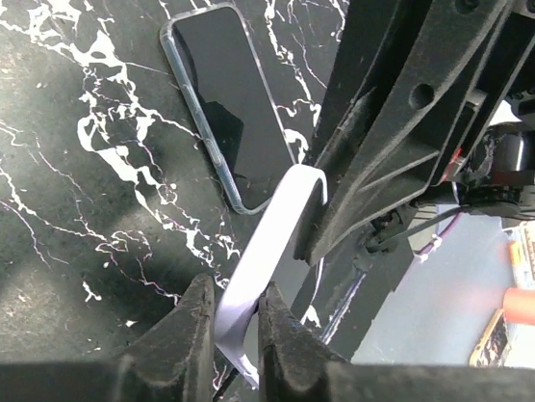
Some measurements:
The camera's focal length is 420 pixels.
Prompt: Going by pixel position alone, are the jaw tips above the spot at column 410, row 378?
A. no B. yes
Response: B

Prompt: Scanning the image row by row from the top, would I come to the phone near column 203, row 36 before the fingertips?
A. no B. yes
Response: B

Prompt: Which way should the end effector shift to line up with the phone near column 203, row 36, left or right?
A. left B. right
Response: A

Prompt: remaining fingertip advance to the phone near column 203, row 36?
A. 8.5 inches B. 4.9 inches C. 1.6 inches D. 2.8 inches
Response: A

